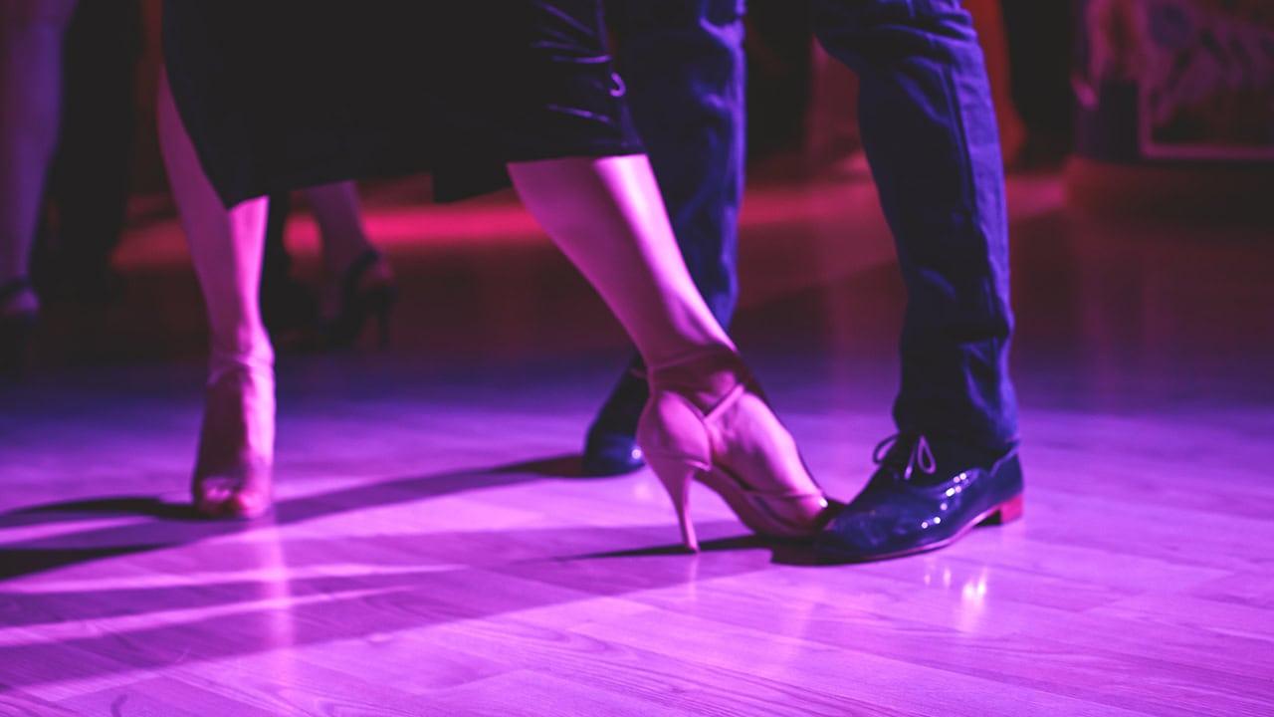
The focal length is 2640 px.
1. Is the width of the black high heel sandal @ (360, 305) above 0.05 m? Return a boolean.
True
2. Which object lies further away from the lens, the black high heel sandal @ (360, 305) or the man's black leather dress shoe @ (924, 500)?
black high heel sandal
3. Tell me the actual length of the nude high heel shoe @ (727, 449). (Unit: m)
0.26
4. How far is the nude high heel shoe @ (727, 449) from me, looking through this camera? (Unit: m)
2.99
